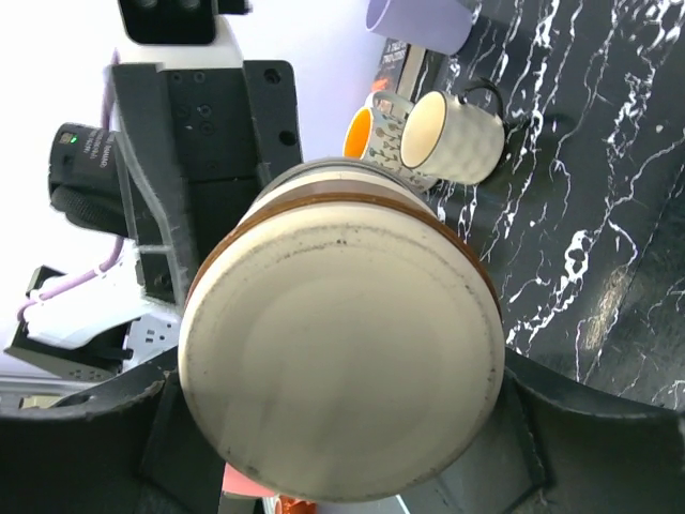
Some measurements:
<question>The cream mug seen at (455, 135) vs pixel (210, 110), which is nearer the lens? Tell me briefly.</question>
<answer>That would be pixel (210, 110).</answer>
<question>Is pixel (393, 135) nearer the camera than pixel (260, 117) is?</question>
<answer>no</answer>
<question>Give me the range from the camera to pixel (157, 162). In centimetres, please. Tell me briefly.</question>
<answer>About 15.8 centimeters.</answer>
